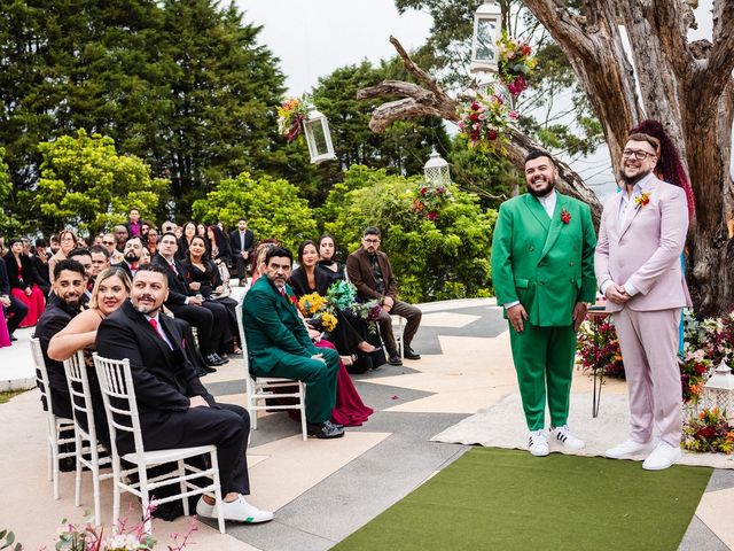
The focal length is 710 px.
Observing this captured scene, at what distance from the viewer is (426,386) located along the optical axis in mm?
7074

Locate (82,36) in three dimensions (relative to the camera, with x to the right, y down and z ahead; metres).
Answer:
(-11.02, -9.25, 27.61)

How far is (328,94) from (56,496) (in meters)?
29.2

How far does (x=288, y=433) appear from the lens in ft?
18.7

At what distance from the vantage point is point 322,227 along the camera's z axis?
2888cm

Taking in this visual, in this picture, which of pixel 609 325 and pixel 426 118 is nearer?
pixel 609 325

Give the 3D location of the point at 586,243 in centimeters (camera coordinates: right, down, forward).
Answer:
(148, -21, 480)

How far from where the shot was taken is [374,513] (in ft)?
12.9

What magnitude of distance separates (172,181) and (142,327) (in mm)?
29308

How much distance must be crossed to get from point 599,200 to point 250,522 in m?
4.96

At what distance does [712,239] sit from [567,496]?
363 centimetres

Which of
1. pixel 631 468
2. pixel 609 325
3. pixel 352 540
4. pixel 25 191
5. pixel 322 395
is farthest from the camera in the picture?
pixel 25 191

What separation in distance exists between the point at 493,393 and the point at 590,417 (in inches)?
47.6

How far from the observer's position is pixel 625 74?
655 centimetres

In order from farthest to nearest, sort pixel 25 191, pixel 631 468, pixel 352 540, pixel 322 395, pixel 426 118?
pixel 426 118, pixel 25 191, pixel 322 395, pixel 631 468, pixel 352 540

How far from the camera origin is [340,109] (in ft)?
105

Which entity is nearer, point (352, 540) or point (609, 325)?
point (352, 540)

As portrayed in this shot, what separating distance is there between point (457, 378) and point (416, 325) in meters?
1.25

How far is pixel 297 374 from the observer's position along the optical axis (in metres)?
5.44

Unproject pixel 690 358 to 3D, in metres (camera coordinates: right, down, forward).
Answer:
(2.25, 0.58, 4.96)

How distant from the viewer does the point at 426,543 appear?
3529 millimetres

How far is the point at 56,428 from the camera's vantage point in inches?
183

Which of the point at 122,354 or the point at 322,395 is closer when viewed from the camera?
the point at 122,354
